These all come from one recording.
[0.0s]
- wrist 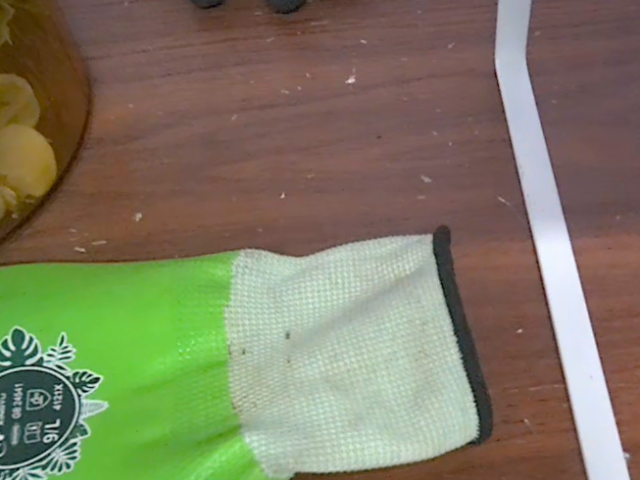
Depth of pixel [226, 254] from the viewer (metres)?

0.220 meters

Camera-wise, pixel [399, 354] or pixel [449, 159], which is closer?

Pixel [399, 354]

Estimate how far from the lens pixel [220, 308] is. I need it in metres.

0.208 meters

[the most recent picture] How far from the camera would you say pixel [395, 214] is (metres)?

0.236 meters

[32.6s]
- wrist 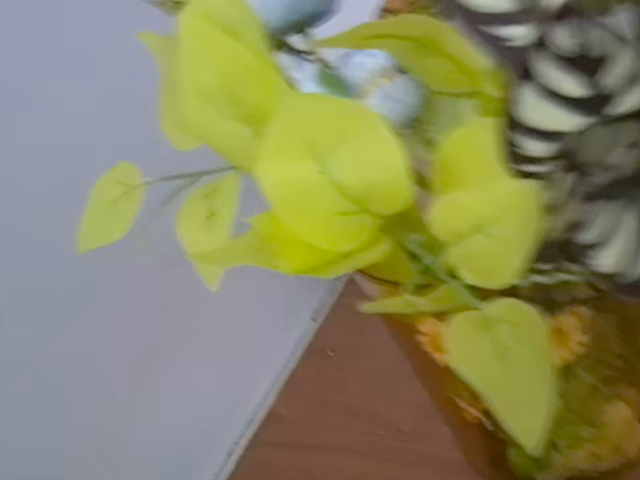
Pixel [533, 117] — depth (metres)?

0.175 meters

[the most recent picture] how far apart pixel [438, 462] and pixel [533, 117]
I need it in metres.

0.272 meters

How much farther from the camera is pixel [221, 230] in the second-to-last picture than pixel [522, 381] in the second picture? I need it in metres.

0.055 meters

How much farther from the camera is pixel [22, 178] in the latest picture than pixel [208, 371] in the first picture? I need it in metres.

0.281 meters

